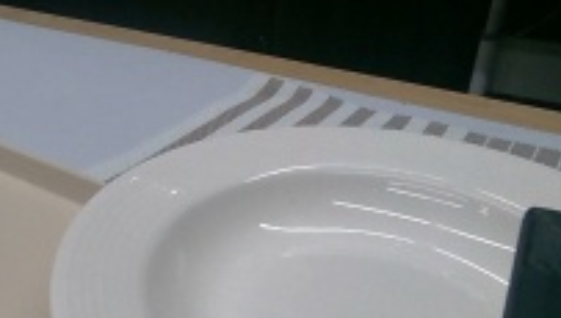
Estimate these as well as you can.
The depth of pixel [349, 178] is 273 mm.
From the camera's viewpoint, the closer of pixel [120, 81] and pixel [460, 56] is pixel [120, 81].
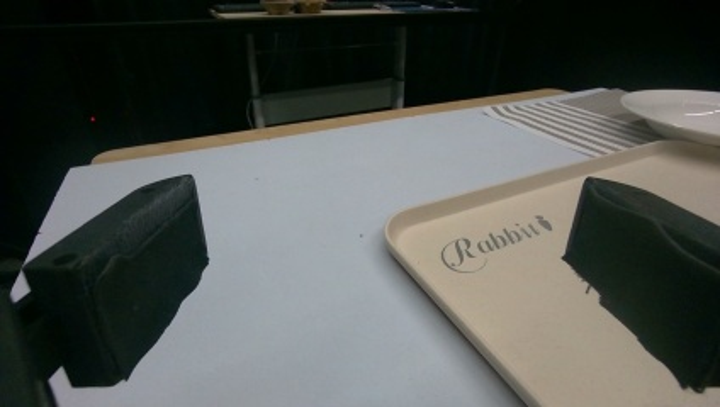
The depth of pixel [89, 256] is 58 mm.
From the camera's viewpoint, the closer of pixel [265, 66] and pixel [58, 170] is pixel [58, 170].
